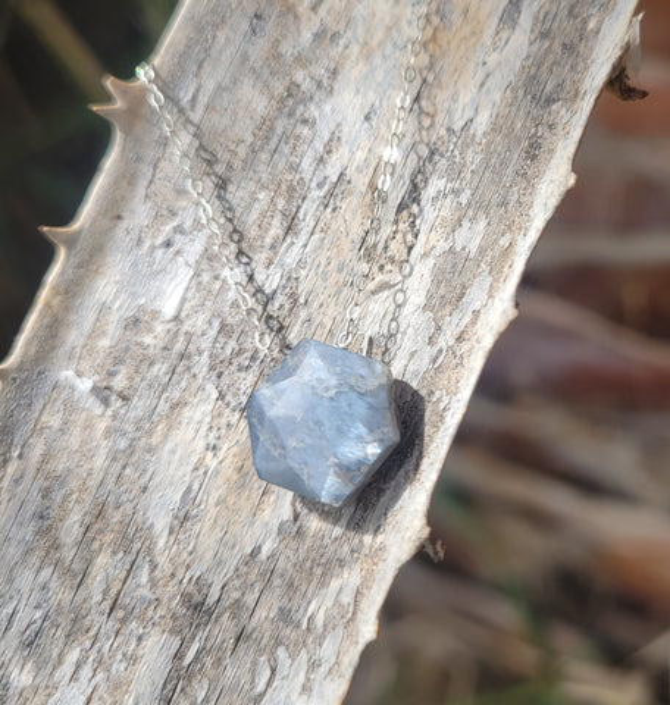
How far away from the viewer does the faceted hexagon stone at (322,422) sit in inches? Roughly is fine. The camera is 4 inches from the faceted hexagon stone at (322,422).
